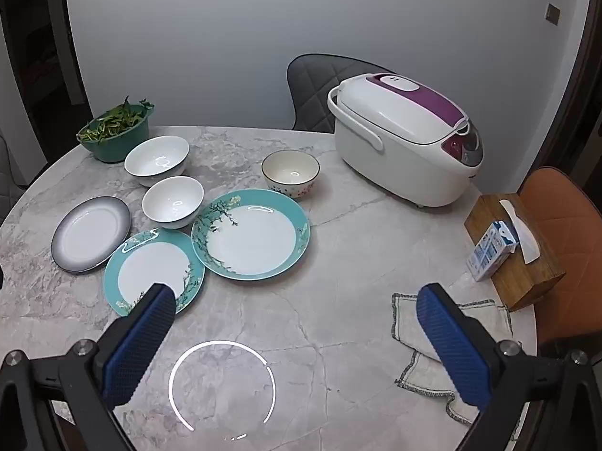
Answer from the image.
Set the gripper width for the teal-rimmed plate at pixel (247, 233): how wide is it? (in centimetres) 20.0
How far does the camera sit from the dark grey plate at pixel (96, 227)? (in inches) 20.1
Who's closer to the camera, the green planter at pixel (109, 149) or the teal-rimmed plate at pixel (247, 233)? teal-rimmed plate
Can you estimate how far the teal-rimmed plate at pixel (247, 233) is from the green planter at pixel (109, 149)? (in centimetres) 43.5
